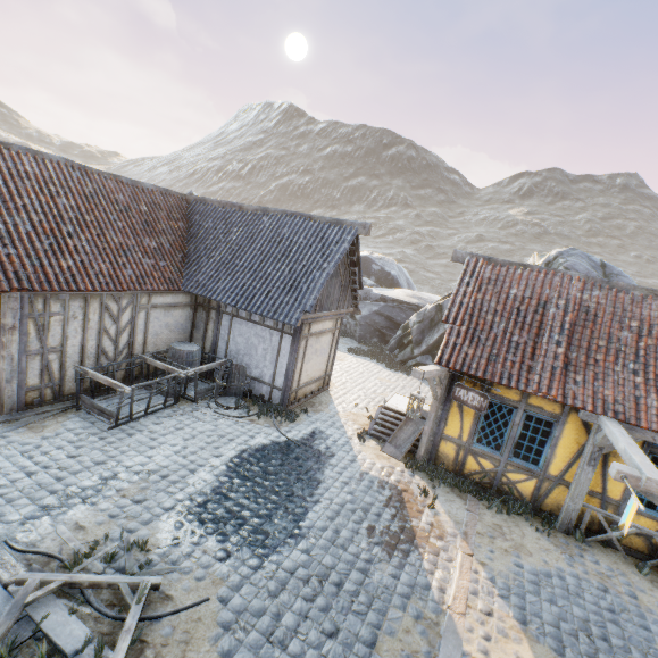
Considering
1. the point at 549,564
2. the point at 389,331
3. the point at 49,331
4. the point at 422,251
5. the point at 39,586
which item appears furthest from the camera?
the point at 422,251

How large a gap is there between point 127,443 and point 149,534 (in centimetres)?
282

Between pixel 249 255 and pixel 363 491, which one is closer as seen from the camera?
pixel 363 491

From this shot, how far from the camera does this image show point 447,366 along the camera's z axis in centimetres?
894

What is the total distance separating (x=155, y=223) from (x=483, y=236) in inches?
2970

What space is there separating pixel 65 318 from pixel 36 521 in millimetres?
4702

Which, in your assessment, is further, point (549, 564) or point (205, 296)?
point (205, 296)

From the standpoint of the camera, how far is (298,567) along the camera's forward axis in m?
6.01

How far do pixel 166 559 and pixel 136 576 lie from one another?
583 millimetres

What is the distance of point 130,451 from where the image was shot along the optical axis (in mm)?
7984

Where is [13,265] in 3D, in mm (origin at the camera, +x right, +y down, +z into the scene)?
(-6771, -1367, 7813)

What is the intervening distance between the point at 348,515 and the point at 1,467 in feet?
21.7

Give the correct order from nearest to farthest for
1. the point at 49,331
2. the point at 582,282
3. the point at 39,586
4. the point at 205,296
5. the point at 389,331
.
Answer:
the point at 39,586
the point at 49,331
the point at 582,282
the point at 205,296
the point at 389,331

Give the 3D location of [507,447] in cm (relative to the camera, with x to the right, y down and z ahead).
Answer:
(435, 288, 888)

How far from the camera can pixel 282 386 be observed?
36.9 ft

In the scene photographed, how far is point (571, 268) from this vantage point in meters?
15.6

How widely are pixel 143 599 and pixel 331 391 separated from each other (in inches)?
369

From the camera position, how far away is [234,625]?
4.93m

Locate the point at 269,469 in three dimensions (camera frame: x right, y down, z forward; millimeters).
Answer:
(-1354, 3224, 8361)

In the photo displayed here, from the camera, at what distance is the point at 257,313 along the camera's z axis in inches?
406

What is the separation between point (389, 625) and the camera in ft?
17.6

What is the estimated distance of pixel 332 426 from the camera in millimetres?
11032

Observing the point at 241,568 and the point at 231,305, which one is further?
the point at 231,305
